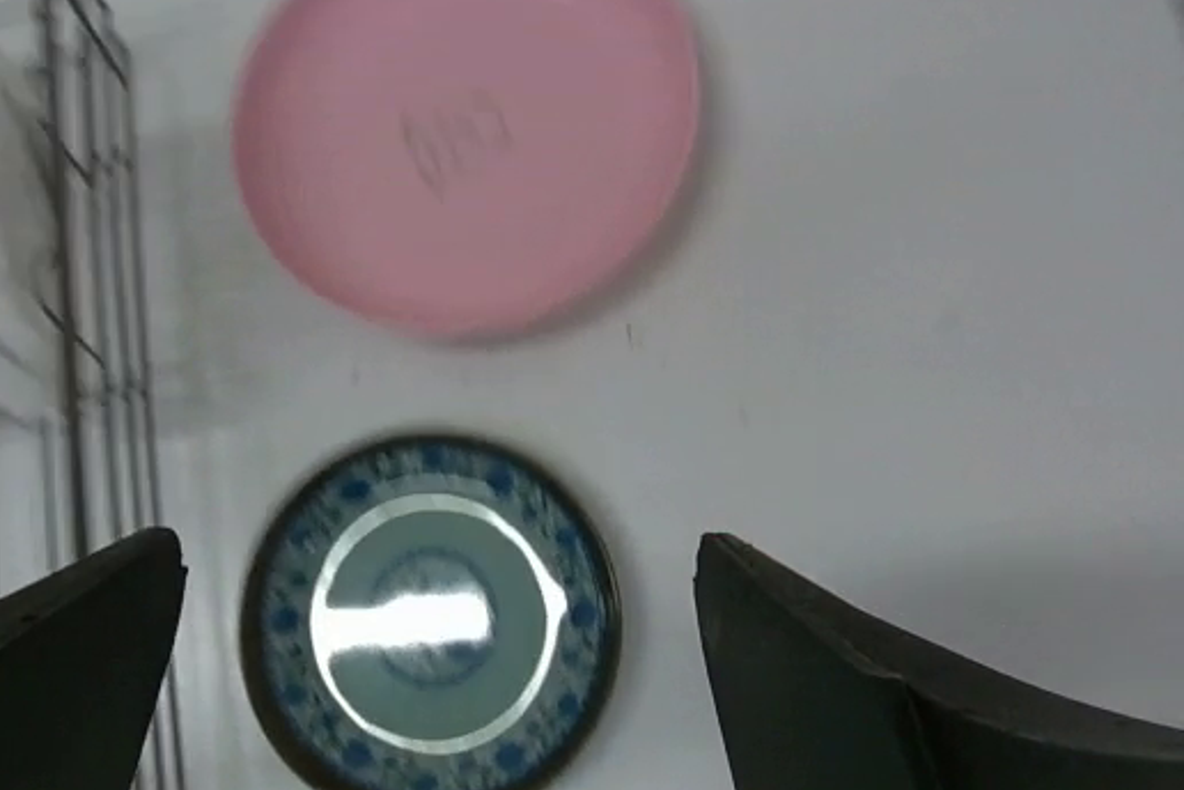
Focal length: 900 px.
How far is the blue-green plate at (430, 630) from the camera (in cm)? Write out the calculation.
Physical size ~ 15.1 cm
Edge pixels: (242, 628), (620, 628)
Size in the image = 620 - 242 = 378 px
Depth = focal length * physical size / size in the image = 900 * 15.1 / 378 = 36.0 cm
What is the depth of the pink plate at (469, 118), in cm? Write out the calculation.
Physical size ~ 20.1 cm
Edge pixels: (232, 121), (698, 121)
Size in the image = 698 - 232 = 466 px
Depth = focal length * physical size / size in the image = 900 * 20.1 / 466 = 38.8 cm
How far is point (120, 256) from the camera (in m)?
0.414
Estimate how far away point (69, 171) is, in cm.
42.7
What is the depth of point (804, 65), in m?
0.376
